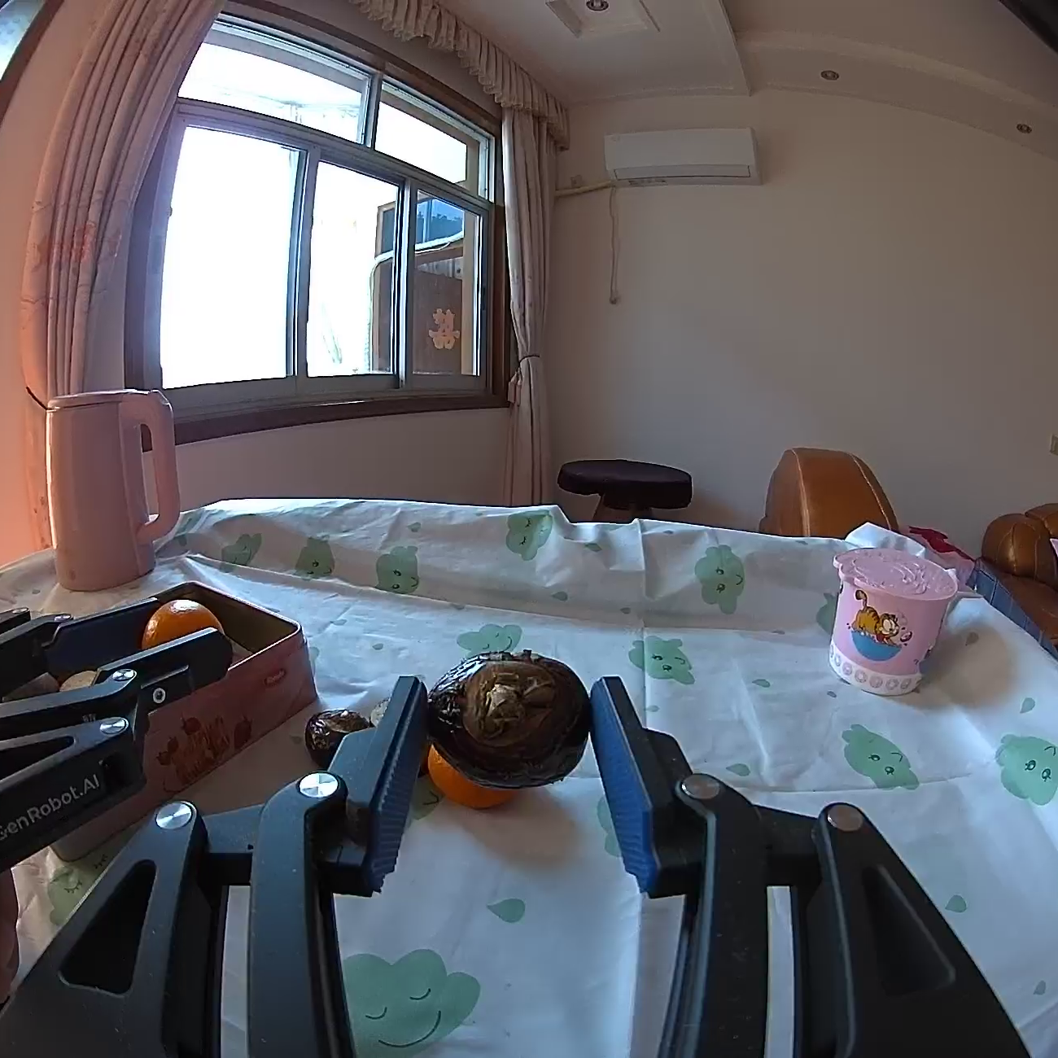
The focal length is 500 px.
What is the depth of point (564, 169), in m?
2.14
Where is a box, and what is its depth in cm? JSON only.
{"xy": [203, 729], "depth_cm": 21.0}
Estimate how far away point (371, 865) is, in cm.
6.3
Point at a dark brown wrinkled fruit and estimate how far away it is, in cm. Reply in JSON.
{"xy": [505, 718], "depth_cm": 10.9}
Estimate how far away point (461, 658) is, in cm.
34.1
